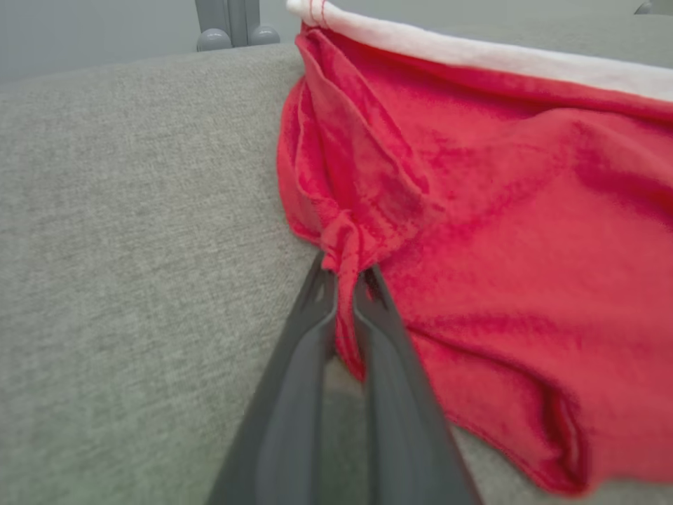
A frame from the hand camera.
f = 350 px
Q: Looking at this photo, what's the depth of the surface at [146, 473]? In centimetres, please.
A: 7.1 centimetres
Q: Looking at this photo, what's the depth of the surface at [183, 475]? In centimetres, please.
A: 7.2 centimetres
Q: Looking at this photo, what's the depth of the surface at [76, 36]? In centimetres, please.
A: 33.3 centimetres
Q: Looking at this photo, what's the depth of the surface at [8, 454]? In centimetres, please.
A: 6.8 centimetres
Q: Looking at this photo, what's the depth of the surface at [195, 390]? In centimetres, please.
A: 7.9 centimetres
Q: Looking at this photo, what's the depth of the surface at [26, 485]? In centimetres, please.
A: 6.6 centimetres
